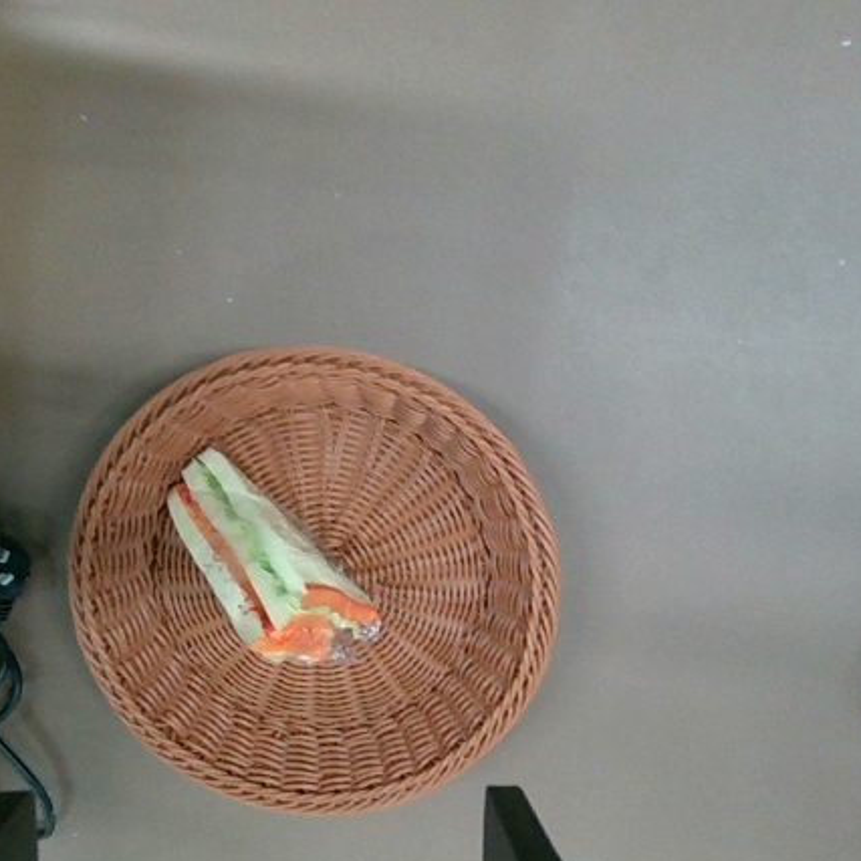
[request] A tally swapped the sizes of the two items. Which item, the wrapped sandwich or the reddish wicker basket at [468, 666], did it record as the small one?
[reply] the reddish wicker basket
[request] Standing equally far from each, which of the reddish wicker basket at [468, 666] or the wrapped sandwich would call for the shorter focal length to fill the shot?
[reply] the reddish wicker basket
